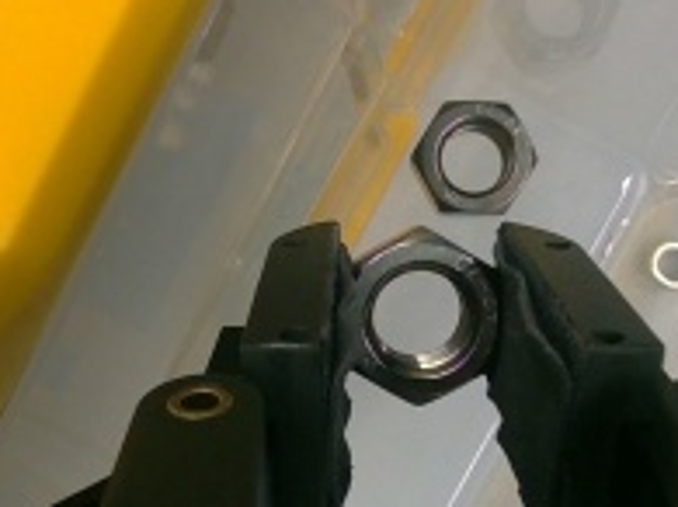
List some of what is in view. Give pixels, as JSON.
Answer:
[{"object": "hex nut", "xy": [425, 317]}]

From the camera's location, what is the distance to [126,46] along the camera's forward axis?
0.069 meters

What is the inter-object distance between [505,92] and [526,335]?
29.0 cm

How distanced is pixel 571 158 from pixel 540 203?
2.6 cm

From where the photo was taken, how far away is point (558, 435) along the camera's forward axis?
3.26 inches

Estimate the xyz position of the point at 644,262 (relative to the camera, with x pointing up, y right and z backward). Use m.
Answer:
(-0.004, 0.148, -0.359)

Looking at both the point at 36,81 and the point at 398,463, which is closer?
the point at 36,81

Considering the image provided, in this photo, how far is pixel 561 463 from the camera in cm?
8.3

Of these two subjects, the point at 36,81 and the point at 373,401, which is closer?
the point at 36,81

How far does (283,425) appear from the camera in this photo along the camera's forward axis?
0.282 feet

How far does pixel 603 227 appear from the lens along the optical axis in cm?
36.1

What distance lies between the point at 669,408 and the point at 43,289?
62 millimetres

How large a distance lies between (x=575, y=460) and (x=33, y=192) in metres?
0.063

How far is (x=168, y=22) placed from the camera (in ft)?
0.233

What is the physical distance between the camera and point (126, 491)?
0.211 feet

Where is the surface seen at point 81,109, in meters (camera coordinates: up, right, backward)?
(0.013, -0.023, -0.068)

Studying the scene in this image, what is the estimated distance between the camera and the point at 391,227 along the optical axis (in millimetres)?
370
